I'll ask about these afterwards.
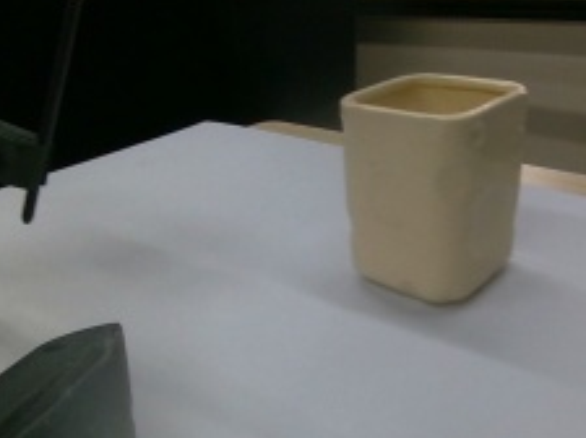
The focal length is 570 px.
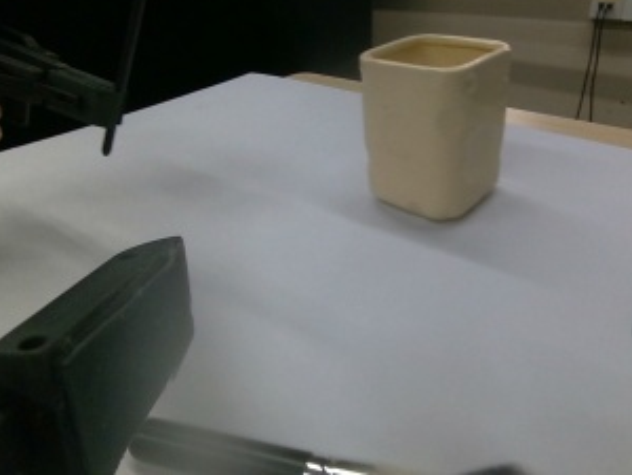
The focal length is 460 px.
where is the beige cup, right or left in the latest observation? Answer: right
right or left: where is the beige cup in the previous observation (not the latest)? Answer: right
